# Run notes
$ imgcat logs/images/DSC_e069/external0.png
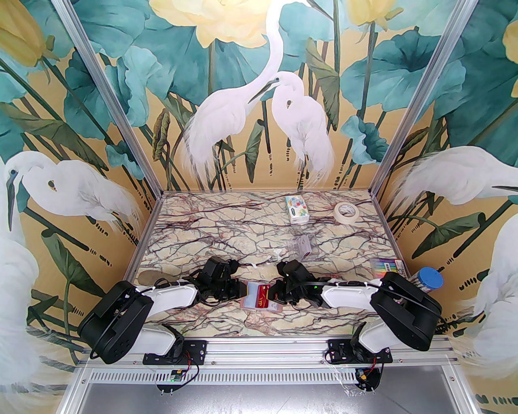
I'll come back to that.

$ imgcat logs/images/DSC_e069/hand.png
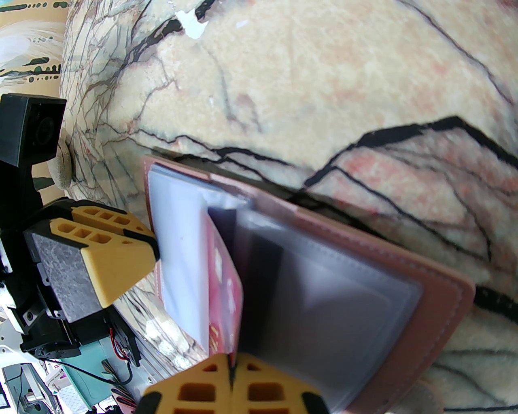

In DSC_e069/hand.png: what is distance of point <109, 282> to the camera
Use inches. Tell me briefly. The z-distance from the camera to point <109, 282> is 4.9 inches.
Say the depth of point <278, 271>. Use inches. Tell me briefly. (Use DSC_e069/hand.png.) Point <278, 271> has a depth from the camera of 3.4 inches.
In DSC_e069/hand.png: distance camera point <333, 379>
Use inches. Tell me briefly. Point <333, 379> appears at a camera distance of 3.0 inches.
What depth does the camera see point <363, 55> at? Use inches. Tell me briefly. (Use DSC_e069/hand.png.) The camera is separated from point <363, 55> by 2.3 inches.
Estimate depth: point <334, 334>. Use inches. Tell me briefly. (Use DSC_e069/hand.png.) Seen from the camera, point <334, 334> lies at a depth of 2.9 inches.
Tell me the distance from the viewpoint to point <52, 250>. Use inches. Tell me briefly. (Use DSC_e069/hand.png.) The depth of point <52, 250> is 4.6 inches.
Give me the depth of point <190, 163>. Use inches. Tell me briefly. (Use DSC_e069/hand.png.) Relative to the camera, point <190, 163> sits at a depth of 4.9 inches.
